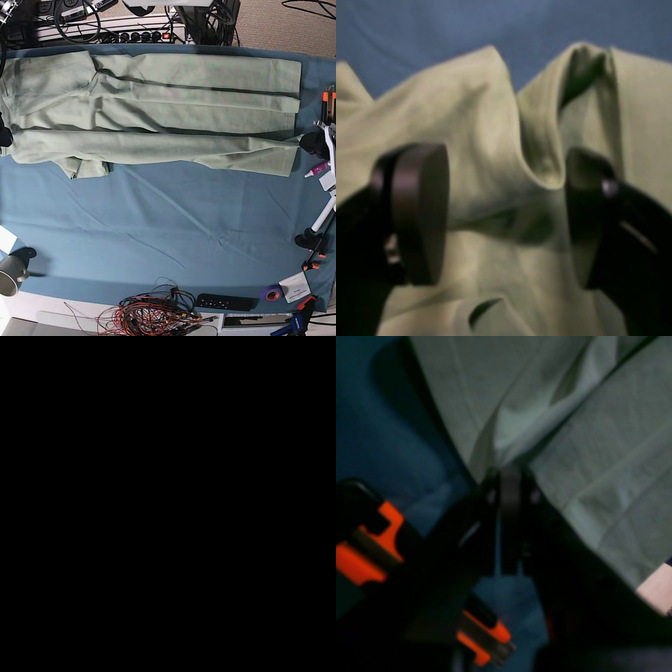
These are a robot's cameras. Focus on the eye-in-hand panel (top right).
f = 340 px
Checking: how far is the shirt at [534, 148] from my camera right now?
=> ~137mm
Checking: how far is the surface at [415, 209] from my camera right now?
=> ~79mm
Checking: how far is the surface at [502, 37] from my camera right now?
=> ~175mm
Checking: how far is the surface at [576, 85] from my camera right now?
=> ~139mm
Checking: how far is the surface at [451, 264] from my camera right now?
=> ~149mm
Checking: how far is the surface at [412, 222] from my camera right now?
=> ~79mm
